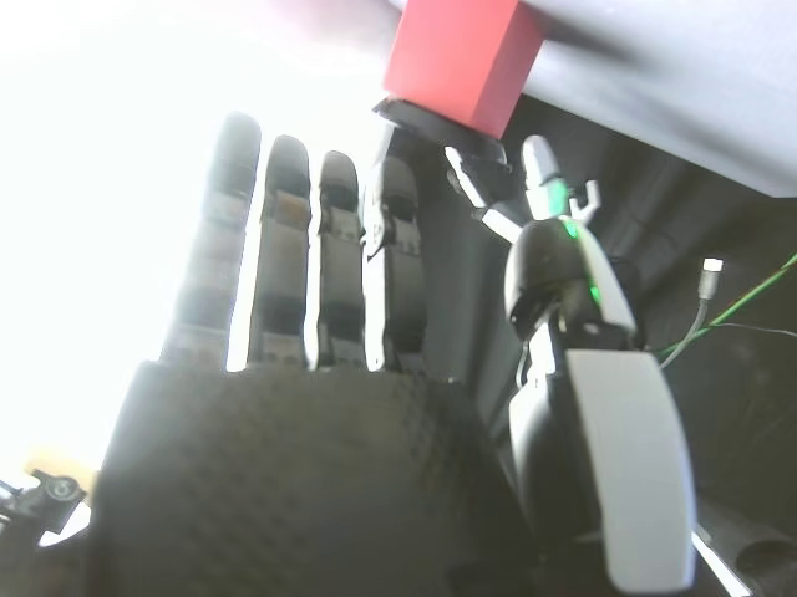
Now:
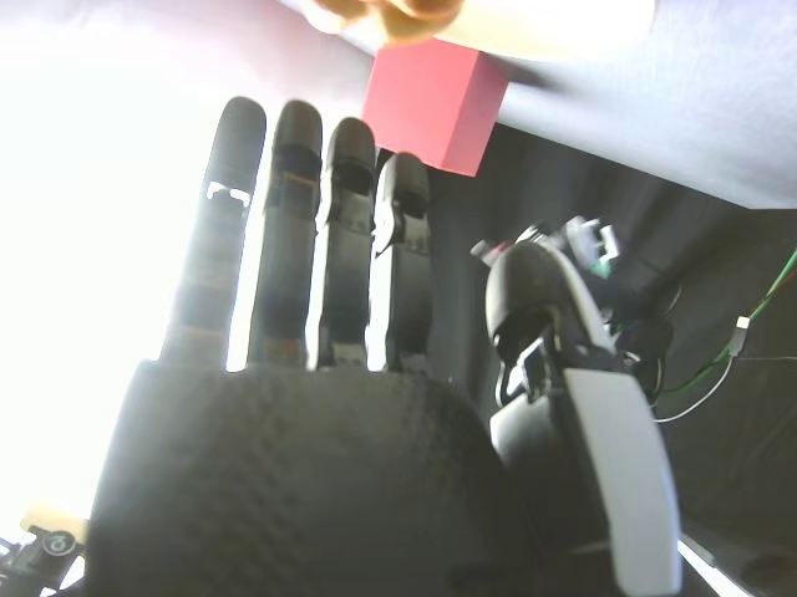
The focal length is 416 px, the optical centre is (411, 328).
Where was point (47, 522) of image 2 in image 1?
[51, 467]
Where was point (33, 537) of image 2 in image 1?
[36, 482]
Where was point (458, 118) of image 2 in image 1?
[491, 73]
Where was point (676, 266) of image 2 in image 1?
[692, 252]
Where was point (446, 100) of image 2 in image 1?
[480, 52]
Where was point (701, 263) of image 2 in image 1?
[717, 250]
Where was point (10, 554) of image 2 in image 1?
[12, 497]
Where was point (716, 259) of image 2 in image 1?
[733, 247]
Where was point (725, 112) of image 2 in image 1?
[776, 78]
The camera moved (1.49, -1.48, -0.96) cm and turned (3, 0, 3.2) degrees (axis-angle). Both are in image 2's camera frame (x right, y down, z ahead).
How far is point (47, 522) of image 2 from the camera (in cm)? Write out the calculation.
In image 1: (51, 467)
Lens distortion: too large to triangulate
Depth: about 32.7 cm
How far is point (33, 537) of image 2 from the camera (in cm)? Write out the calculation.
In image 1: (36, 482)
Lens distortion: too large to triangulate
Depth: about 32.5 cm
